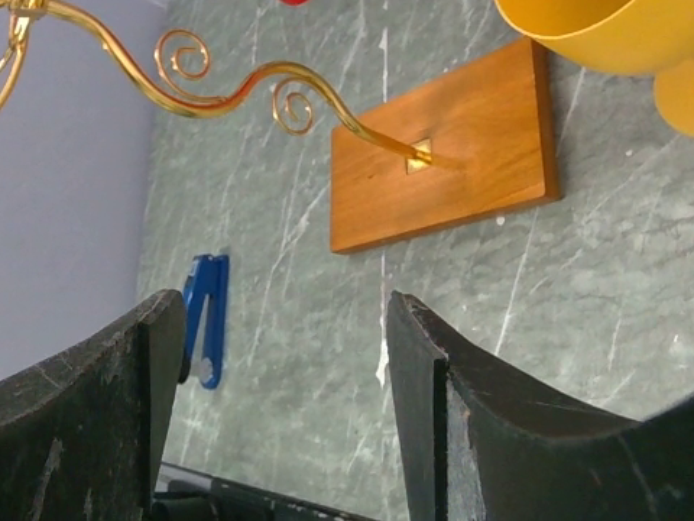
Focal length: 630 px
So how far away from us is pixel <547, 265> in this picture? The camera is 16.7in from pixel <547, 265>.
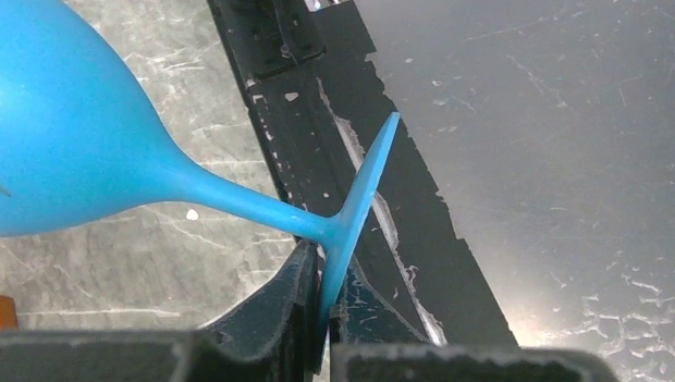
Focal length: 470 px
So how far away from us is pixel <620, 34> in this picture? The camera is 16.2in from pixel <620, 34>.
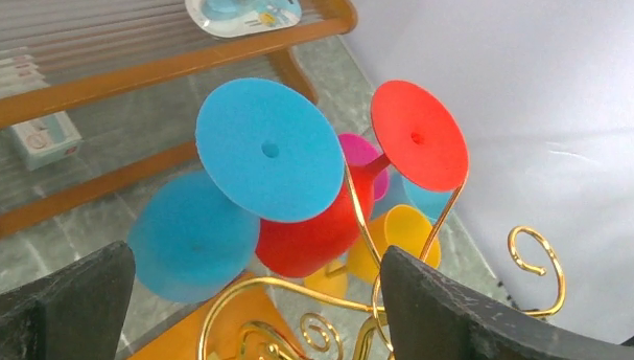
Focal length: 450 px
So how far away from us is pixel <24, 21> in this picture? The camera is 16.2in from pixel <24, 21>.
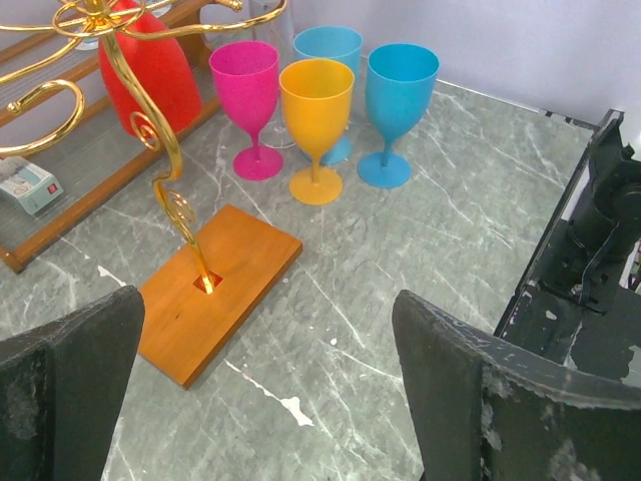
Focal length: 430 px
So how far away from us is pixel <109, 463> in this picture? The camera is 15.0in from pixel <109, 463>.
